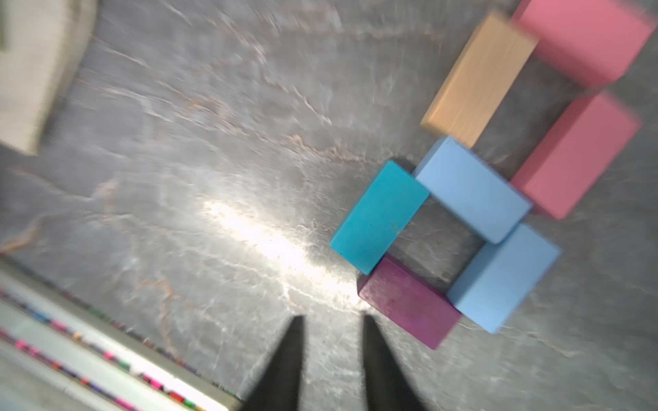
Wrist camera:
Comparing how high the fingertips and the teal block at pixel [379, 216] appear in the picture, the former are lower.
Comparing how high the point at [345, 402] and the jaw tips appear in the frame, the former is lower.
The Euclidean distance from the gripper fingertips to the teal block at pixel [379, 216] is 6.5 centimeters.
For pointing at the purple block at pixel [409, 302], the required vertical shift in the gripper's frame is down.
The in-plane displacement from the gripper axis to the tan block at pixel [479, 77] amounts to 7.9 centimeters to the right and 8.8 centimeters up.
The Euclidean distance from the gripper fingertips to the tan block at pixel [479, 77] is 14.1 centimeters.
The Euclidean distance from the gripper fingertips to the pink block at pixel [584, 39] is 18.5 centimeters.
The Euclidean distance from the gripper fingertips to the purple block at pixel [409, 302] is 6.7 centimeters.
